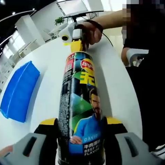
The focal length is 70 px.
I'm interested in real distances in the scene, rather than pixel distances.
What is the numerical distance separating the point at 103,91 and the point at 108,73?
55mm

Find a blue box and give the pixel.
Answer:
(18, 90)

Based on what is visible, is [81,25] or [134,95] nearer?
[134,95]

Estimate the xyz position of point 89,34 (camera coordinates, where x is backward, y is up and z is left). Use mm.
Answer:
(-200, 159, -23)

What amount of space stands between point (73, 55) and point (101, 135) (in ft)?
0.486

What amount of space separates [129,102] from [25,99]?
0.300 m

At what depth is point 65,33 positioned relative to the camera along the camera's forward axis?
8.29 inches

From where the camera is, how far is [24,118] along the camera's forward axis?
16.2 cm

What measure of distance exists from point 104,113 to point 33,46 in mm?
4250

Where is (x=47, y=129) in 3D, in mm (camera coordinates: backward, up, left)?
(-63, -54, 40)

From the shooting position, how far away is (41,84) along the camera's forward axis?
0.234 m

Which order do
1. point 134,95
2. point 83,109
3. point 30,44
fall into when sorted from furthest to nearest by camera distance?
point 30,44
point 134,95
point 83,109

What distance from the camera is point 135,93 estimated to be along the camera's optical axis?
128mm

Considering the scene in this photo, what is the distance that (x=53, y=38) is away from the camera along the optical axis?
1.920m

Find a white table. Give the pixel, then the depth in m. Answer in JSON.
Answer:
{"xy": [51, 72], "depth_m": 0.256}

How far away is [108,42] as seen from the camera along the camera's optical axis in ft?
0.894

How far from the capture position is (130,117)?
106 millimetres

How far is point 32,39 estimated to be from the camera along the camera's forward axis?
280.8cm

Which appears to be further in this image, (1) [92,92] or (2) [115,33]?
(2) [115,33]
